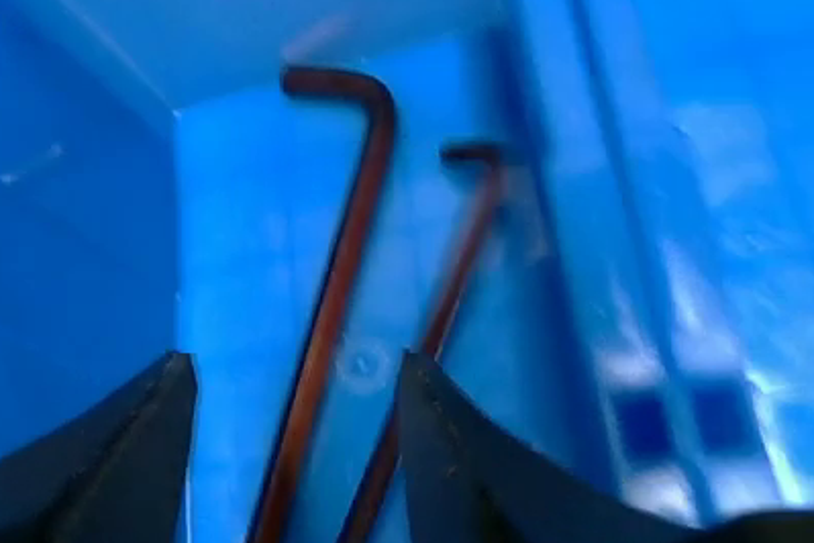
| tool tip to the hex key at (302, 82) | 6.3 inches |
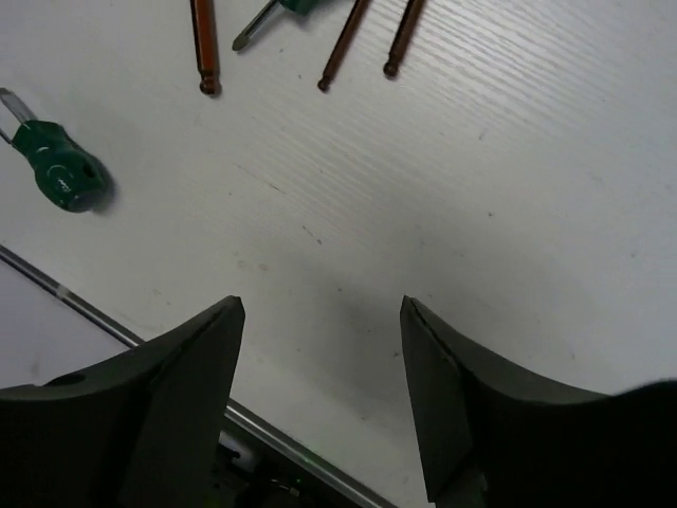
| tool tip to the green-handled screwdriver at (69, 175) | 7.7 inches |
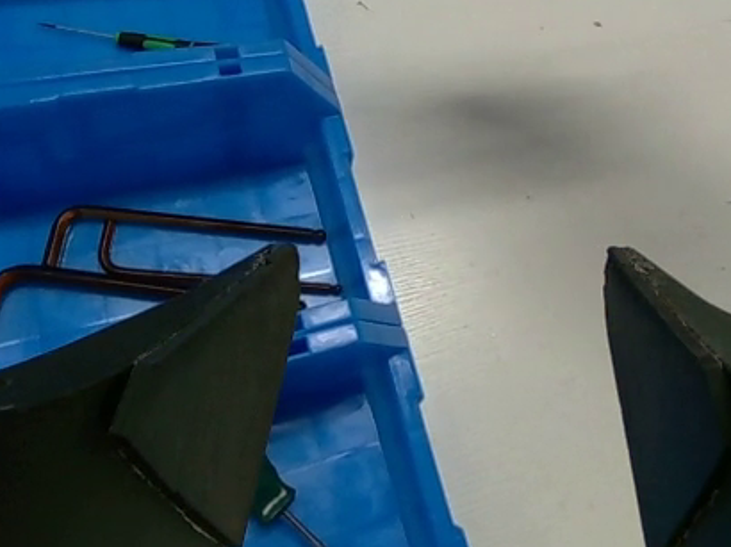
| tool tip to the green-handled screwdriver at (275, 496) | 11.0 inches |
